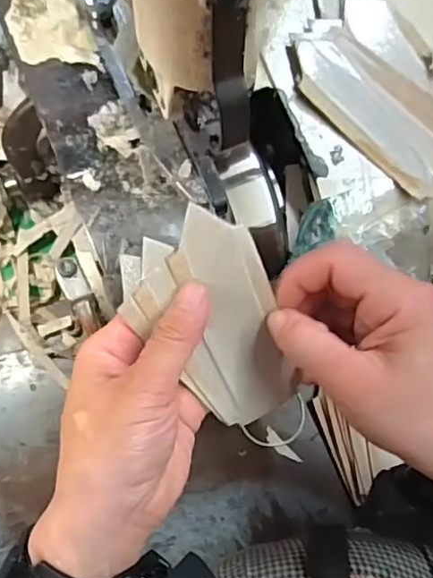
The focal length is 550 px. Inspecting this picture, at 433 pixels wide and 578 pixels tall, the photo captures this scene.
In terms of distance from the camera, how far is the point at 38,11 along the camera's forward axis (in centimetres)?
34.1

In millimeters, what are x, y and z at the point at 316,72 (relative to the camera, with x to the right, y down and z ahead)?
(54, -110, 333)

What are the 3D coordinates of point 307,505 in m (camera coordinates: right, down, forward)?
(0.072, 0.171, 0.407)

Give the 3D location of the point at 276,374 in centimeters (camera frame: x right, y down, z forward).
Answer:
(3.2, 4.7, 28.5)

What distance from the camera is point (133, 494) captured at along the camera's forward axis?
224 mm

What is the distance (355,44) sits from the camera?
13.34 inches

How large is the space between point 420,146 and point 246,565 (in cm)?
25.6

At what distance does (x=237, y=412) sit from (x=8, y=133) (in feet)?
0.744

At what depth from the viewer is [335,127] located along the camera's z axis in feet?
1.091

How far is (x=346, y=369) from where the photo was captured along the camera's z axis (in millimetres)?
238

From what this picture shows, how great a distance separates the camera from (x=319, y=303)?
0.917 feet

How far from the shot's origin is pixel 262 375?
0.933 ft

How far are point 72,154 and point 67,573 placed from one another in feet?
0.716

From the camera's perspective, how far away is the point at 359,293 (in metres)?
0.249

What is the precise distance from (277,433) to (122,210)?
0.692 feet

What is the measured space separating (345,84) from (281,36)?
0.145ft

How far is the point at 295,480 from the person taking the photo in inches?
16.24
